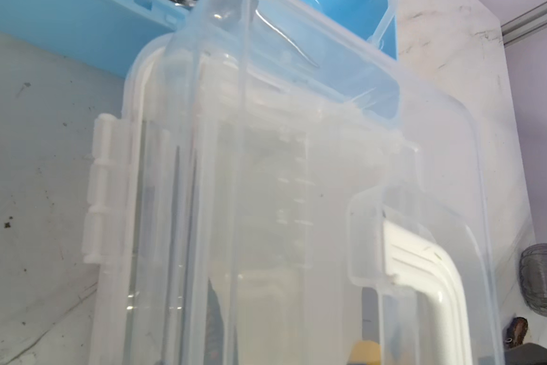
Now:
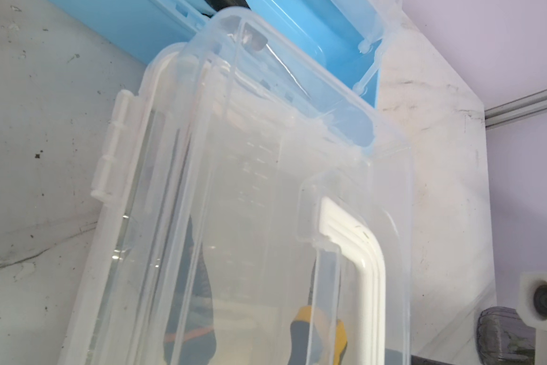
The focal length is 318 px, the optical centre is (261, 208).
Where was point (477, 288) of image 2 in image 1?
[515, 228]
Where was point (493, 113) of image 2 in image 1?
[510, 28]
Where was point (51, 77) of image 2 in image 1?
[1, 121]
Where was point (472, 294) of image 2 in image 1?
[511, 236]
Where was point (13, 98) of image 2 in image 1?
out of view
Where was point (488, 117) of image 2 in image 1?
[505, 33]
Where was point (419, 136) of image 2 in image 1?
[436, 76]
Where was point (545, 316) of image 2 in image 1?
moved
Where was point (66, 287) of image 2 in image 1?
out of view
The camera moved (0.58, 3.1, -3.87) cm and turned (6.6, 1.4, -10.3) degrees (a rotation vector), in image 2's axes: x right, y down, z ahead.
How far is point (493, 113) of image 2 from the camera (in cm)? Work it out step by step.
In image 1: (510, 28)
Lens distortion: small, but non-square pixels can throw off triangulation
Estimated depth ~ 70.6 cm
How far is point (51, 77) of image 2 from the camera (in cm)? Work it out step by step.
In image 1: (1, 121)
Lens distortion: small, but non-square pixels can throw off triangulation
Estimated depth ~ 19.5 cm
